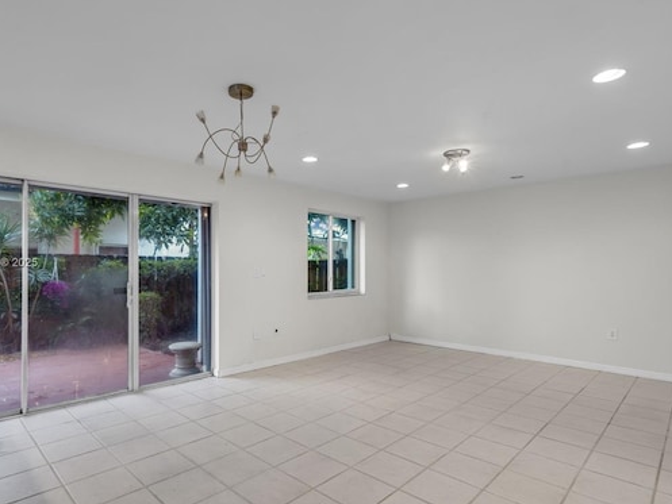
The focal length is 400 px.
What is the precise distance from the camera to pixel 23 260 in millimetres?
3187

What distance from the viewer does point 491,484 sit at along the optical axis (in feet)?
7.94

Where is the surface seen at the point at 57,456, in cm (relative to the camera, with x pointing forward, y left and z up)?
(248, 188, -138)

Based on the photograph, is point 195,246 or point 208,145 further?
point 195,246

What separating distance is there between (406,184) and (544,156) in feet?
5.64

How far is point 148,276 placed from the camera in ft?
13.2

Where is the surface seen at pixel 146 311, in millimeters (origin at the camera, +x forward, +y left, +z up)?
(4010, 2003, -628)

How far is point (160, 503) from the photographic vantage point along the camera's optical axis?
80.6 inches

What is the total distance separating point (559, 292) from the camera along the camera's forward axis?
5.46 m

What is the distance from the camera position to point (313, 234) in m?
5.96

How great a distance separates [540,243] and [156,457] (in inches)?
204

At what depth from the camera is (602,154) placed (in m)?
4.34

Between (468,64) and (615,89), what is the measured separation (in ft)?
3.72

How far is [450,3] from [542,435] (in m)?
3.01

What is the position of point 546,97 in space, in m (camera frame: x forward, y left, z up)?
(2.88, -1.41, 1.04)

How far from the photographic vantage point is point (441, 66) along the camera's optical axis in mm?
2389

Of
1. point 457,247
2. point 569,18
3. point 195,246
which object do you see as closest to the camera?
point 569,18

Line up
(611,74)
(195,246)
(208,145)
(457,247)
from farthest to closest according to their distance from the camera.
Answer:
(457,247) → (195,246) → (208,145) → (611,74)

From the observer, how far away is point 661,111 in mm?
3206

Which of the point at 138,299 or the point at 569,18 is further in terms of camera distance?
the point at 138,299

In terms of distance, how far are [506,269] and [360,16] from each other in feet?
15.7

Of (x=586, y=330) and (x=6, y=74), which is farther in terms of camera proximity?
(x=586, y=330)

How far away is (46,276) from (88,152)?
1198 millimetres
